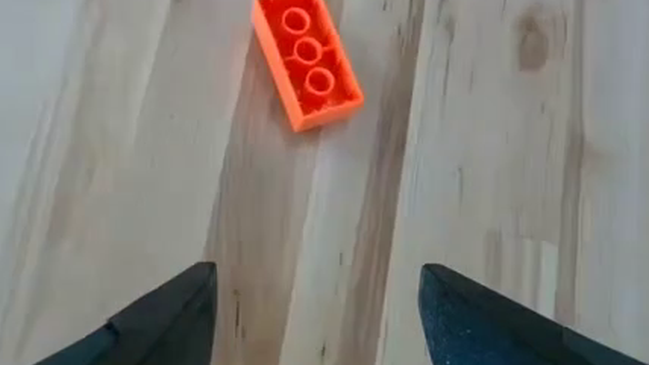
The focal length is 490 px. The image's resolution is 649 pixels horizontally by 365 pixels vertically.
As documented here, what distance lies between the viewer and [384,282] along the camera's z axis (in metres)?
0.240

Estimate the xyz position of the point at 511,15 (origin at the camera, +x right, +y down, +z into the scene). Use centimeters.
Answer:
(10.4, -9.3, 28.9)

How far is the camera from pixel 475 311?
85 mm

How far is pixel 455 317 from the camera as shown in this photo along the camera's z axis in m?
0.092

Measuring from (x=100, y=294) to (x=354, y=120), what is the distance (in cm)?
14.8

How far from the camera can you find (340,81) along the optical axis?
240mm

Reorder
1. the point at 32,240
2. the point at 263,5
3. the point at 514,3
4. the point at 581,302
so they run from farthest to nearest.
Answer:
the point at 514,3
the point at 581,302
the point at 263,5
the point at 32,240

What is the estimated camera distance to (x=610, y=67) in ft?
0.966

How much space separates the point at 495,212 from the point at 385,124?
2.83 inches

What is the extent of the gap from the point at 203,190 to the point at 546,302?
0.592 feet

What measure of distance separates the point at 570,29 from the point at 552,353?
27.3cm

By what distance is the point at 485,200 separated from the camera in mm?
260

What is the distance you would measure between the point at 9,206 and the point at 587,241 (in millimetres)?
286

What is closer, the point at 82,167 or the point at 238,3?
the point at 82,167

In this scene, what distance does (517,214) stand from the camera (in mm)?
262

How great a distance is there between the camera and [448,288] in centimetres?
9.4

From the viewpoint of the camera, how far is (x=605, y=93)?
29.0 centimetres

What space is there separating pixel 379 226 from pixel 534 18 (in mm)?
153

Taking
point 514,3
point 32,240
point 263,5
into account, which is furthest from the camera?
point 514,3

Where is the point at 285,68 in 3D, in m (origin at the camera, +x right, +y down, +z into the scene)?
(-0.018, -0.052, 0.228)

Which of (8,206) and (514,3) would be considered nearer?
(8,206)

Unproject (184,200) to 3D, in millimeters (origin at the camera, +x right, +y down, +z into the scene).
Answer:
(-67, 9, 227)

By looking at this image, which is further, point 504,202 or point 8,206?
point 504,202
